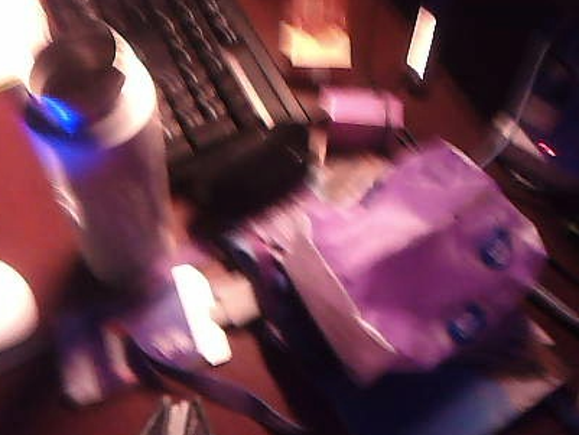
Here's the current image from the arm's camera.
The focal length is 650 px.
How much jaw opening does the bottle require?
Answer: around 5.7 cm
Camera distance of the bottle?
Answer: around 31.0 cm
